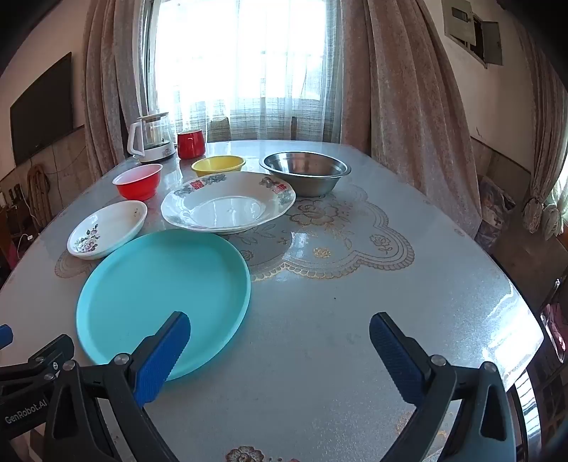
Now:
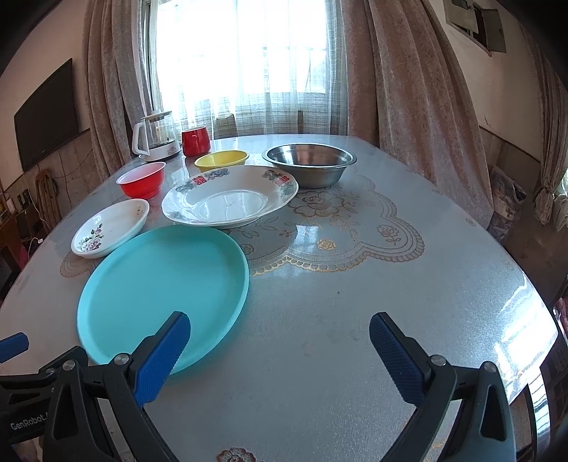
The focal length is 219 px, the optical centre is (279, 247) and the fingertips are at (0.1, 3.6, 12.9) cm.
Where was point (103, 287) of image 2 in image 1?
[102, 289]
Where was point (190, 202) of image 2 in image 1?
[188, 207]
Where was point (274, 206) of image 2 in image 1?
[272, 214]
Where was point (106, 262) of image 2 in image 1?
[105, 264]
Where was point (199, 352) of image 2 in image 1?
[202, 357]
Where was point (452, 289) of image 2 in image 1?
[441, 297]
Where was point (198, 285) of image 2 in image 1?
[199, 290]
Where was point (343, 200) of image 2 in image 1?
[337, 209]
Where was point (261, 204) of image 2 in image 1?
[259, 211]
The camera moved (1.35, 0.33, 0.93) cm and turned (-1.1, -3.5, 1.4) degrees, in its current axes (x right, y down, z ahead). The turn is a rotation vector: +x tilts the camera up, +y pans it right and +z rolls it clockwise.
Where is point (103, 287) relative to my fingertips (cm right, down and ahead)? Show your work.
Same point in image 1: (102, 289)
Lens distortion: large, but it has little effect on this depth
With the camera's turn undone = (102, 289) rotated by (1.1, 3.5, -1.4) degrees = (125, 287)
Shift in x = 125 - 103 = 22 px
Pixels from centre = 125 - 279 = -154 px
Depth = (focal length * move right - pixels from centre * move ahead) / shift = (219 * 1.35 - (-154) * 0.93) / 22 = (295.65 - (-143.22)) / 22 = 438.87 / 22 = 19.9 cm
Right of the camera ~ -21.5 cm
Down from the camera ~ 4.9 cm
Offset = (right, down, depth) - fingertips = (-21.5, 4.9, 19.9) - (0.1, 3.6, 12.9) = (-21.6, 1.3, 7.0) cm
Between the fingers? no
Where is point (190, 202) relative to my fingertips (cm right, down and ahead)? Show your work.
Same point in image 1: (188, 207)
Lens distortion: small
With the camera's turn undone = (188, 207) rotated by (1.1, 3.5, -1.4) degrees = (202, 206)
Shift in x = 202 - 190 = 12 px
Pixels from centre = 202 - 279 = -77 px
Depth = (focal length * move right - pixels from centre * move ahead) / shift = (219 * 1.35 - (-77) * 0.93) / 12 = (295.65 - (-71.61)) / 12 = 367.26 / 12 = 30.6 cm
Right of the camera ~ -13.6 cm
Down from the camera ~ -6.8 cm
Offset = (right, down, depth) - fingertips = (-13.6, -6.8, 30.6) - (0.1, 3.6, 12.9) = (-13.7, -10.4, 17.7) cm
Between the fingers? no
